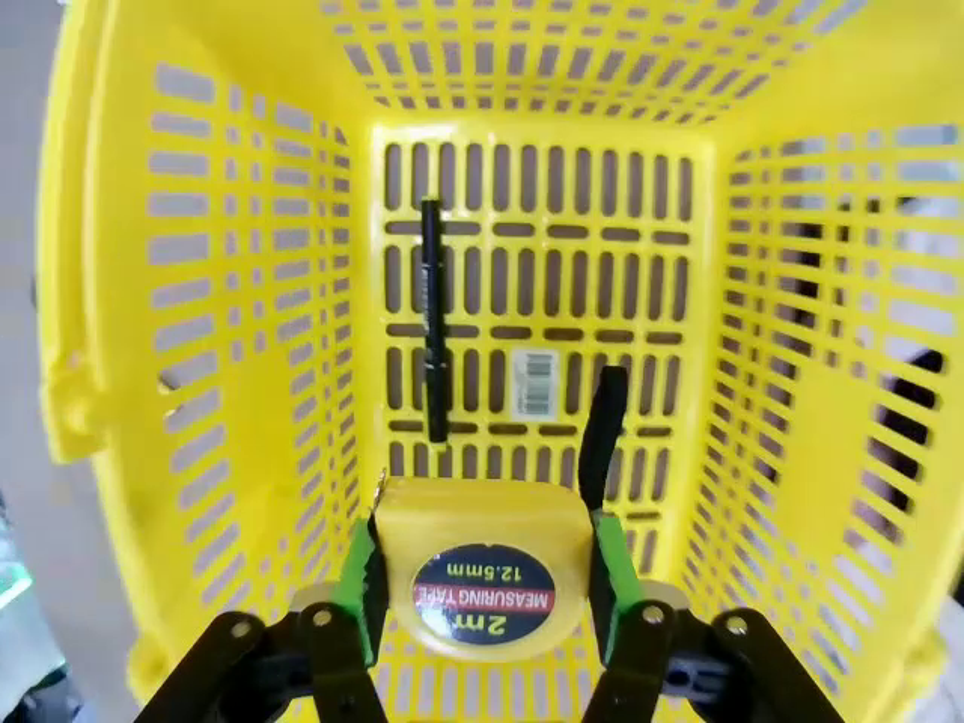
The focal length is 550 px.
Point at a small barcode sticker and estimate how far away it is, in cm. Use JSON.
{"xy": [533, 368], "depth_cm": 28.9}
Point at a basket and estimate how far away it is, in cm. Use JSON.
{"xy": [701, 195], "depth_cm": 26.4}
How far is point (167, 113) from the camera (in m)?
0.119
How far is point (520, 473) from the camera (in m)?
0.305
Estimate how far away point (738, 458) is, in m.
0.251
